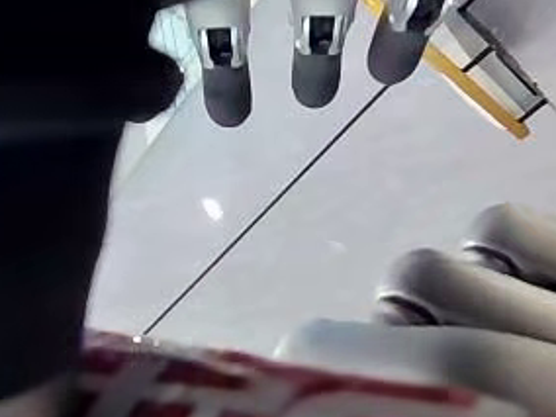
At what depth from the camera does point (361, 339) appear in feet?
0.349

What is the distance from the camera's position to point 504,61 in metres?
0.765

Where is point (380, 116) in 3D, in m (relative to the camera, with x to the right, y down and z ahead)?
(0.129, -0.116, 0.773)

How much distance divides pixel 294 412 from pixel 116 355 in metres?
0.030

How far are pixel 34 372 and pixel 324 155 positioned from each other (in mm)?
746

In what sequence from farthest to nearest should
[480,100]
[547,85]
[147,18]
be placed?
[547,85] > [480,100] > [147,18]

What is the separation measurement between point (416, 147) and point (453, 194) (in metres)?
0.139

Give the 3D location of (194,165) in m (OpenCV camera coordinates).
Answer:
(-0.108, -0.055, 0.759)

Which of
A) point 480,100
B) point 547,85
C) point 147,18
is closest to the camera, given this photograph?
point 147,18

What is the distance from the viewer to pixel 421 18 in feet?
0.489

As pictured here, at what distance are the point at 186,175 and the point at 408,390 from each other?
70.0 centimetres

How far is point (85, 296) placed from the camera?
0.230 ft

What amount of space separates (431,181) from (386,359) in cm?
81.2

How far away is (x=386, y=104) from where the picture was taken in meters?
0.761

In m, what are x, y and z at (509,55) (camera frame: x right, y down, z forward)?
(0.284, -0.187, 0.765)

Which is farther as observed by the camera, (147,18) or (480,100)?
(480,100)

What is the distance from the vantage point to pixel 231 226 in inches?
33.51

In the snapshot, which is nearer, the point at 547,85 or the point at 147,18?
the point at 147,18

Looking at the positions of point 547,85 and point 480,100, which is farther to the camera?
point 547,85

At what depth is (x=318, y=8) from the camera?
159mm

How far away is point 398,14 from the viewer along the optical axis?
150mm

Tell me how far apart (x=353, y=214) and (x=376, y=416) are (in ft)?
2.701

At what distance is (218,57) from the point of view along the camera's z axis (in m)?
0.151
